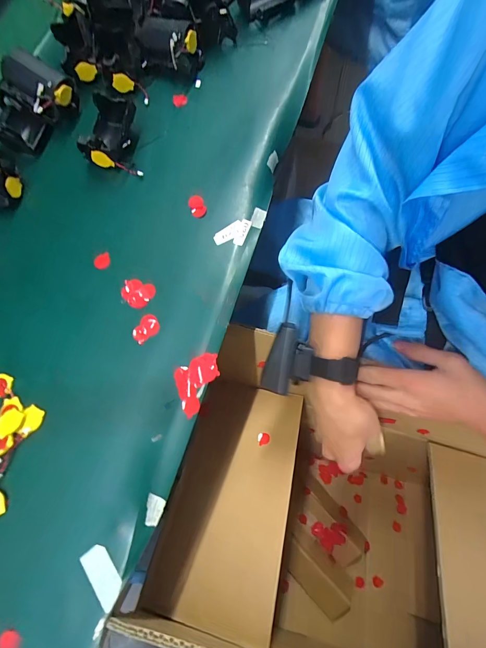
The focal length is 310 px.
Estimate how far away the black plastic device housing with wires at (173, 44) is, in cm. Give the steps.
Edges: (139, 49), (200, 50)
Physical size ≈ 7.4 cm
Size in the image = √((200 - 139)² + (50 - 49)²) = 61 px
Distance = focal length · physical size / size in the image = 310 · 7.4 / 61 = 37.6 cm
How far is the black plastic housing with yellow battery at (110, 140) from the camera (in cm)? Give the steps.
Edges: (107, 95), (107, 170)
Physical size ≈ 8.3 cm
Size in the image = 170 - 95 = 75 px
Distance = focal length · physical size / size in the image = 310 · 8.3 / 75 = 34.3 cm
